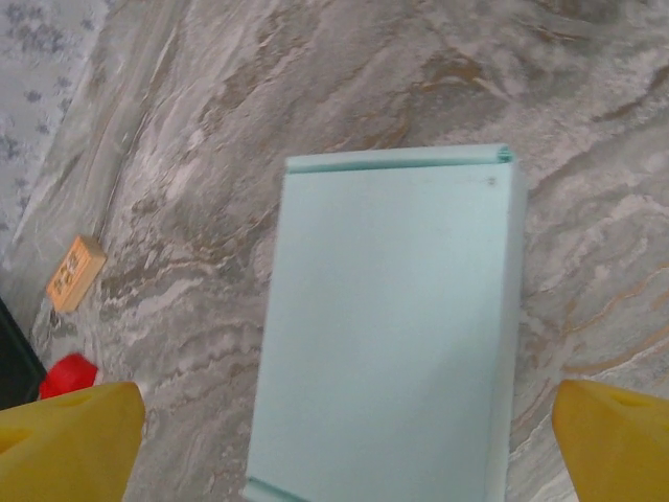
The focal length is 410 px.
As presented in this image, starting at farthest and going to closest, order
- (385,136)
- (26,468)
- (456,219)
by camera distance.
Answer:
(385,136)
(456,219)
(26,468)

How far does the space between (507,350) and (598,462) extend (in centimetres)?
7.9

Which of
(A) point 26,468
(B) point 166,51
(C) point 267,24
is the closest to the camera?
(A) point 26,468

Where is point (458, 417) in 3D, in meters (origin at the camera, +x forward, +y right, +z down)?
(0.143, 0.042, 0.058)

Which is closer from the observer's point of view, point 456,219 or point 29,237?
point 456,219

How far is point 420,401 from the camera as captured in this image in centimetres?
14.9

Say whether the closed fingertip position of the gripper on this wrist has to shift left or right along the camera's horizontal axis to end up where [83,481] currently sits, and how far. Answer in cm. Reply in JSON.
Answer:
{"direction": "left", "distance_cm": 4.8}

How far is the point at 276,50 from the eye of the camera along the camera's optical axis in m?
0.268

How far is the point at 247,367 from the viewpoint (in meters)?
0.245

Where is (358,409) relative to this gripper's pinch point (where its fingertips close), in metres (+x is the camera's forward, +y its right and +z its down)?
(0.067, 0.006, 0.027)

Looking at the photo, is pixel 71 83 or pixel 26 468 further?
pixel 71 83

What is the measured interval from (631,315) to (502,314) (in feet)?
0.186

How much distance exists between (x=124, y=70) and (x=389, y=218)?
1.034 ft

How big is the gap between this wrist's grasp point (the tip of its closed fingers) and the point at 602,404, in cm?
5.1

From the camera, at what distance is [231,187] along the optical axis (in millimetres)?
271

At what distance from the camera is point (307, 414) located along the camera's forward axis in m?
0.171

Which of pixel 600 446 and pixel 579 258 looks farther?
pixel 579 258

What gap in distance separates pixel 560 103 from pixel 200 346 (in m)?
0.243

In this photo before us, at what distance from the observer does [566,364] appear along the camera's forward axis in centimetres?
16.5

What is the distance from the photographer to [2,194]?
16.39 inches

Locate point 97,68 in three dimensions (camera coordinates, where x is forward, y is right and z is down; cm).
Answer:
(37.7, -22.5, -17.0)

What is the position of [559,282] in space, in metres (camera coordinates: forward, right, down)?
(0.170, 0.092, 0.013)

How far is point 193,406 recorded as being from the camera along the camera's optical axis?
26.2 cm

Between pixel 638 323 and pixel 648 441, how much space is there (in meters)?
0.110

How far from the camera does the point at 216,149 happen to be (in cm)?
28.3

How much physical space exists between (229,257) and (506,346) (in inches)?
6.93

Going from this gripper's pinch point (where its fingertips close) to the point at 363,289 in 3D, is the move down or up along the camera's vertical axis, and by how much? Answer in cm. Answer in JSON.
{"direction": "up", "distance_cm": 2.0}
